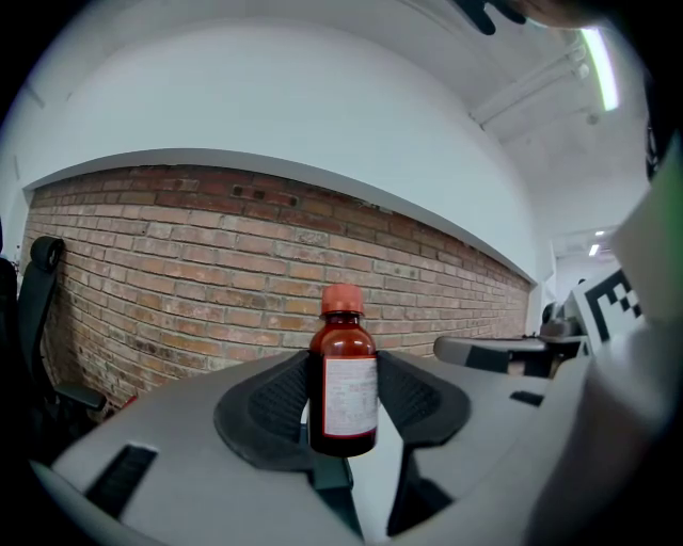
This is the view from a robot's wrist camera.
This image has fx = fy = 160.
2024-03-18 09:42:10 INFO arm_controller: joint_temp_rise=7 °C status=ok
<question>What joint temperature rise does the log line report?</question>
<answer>7 °C</answer>
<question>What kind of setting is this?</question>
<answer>An indoor room, likely an office or lab</answer>
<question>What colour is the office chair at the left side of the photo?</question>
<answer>The office chair is black.</answer>
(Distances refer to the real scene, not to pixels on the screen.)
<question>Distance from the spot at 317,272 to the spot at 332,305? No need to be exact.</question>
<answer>approx. 18 inches</answer>
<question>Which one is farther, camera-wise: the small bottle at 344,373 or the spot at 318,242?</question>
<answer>the spot at 318,242</answer>
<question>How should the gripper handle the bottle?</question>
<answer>Hold it upright around the body with a gentle, steady grip so that it doesn't slip or tip.</answer>
